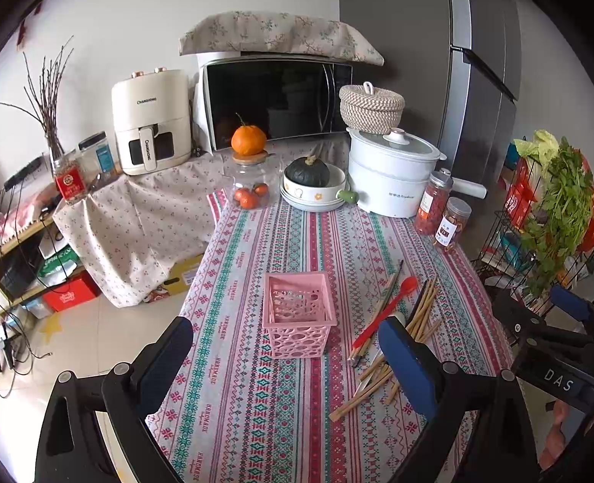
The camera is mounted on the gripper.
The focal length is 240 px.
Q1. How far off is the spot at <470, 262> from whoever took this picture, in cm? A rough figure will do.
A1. 46

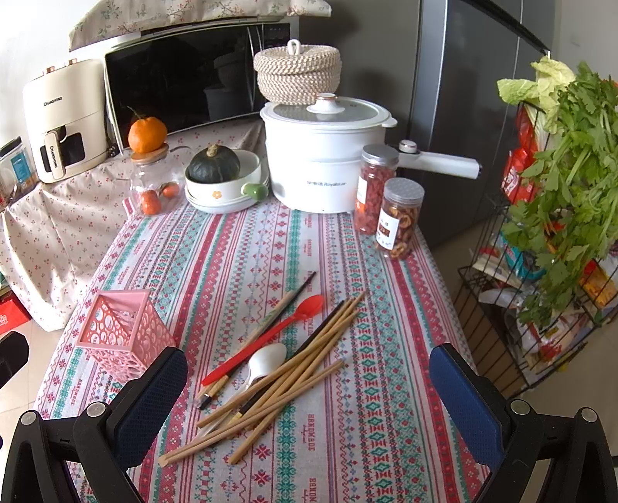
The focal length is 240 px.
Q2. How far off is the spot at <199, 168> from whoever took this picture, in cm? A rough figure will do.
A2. 48

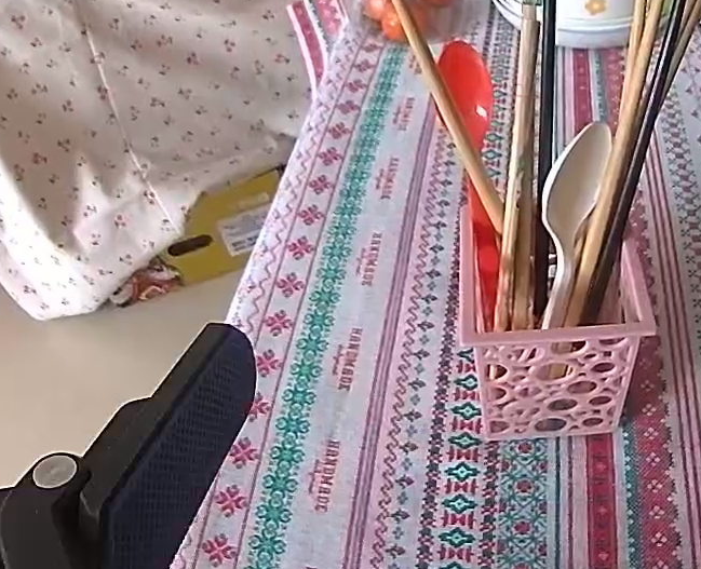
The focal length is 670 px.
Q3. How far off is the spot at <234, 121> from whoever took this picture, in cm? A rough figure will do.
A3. 79

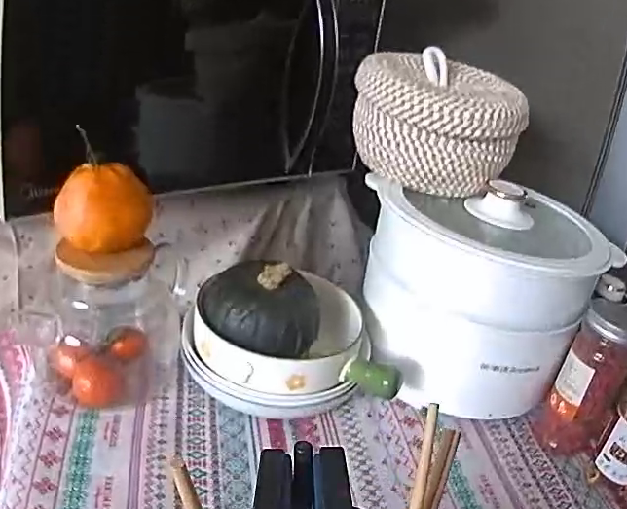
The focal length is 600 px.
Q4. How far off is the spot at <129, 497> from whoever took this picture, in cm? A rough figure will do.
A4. 41

